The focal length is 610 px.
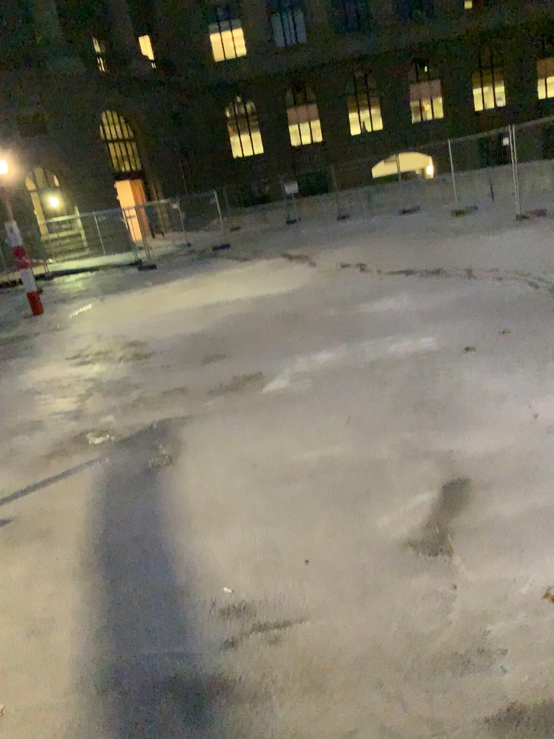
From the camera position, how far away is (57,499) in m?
3.88

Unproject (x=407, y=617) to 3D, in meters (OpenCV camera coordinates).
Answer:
(0.51, 0.99, 2.38)

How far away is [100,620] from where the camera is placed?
2.68 m

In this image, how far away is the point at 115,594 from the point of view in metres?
2.83

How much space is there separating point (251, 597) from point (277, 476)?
1.12 metres

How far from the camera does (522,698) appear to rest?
1.97m

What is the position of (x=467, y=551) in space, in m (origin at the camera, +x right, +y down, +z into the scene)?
(0.83, 0.83, 2.67)

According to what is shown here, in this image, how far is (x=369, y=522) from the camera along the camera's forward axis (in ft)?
10.0

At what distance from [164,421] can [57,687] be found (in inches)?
107

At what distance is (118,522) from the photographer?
11.3 feet

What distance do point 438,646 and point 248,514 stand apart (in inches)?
52.6

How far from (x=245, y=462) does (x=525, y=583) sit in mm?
1966

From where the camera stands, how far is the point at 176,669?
2354 millimetres

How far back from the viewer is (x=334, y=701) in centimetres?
210

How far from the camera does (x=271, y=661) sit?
230 cm

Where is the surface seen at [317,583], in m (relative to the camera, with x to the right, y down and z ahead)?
(0.18, 0.96, 2.66)
